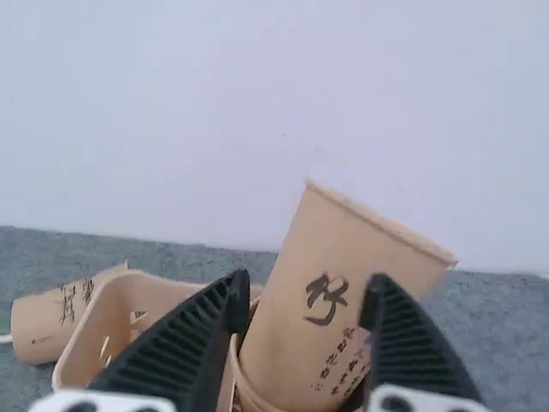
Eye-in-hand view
Measured from the camera, is the spot at pixel 531,71 farther than the spot at pixel 231,314? yes
Which is closest to the camera between the spot at pixel 299,79 and the spot at pixel 331,185? the spot at pixel 299,79
Could you work out the distance between the spot at pixel 299,79 and the spot at pixel 231,314 in centimetres? A rough figure will do. Don't use digits. thirty-two centimetres
